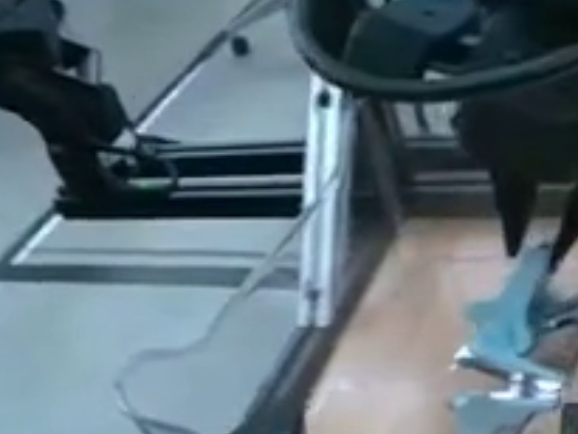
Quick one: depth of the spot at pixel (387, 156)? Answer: Maybe 564 mm.
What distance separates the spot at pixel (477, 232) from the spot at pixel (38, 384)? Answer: roughly 1722 mm
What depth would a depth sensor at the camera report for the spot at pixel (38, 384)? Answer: 2093 mm or so.
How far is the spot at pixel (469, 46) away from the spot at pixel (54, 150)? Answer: Best guess: 414 mm.
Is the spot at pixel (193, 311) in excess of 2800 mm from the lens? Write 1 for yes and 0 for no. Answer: 0
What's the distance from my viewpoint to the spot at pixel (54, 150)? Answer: Looks like 704 mm.
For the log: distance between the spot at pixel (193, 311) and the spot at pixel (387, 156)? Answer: It comes to 1631 mm.
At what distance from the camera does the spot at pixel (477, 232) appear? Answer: The depth is 555 mm.
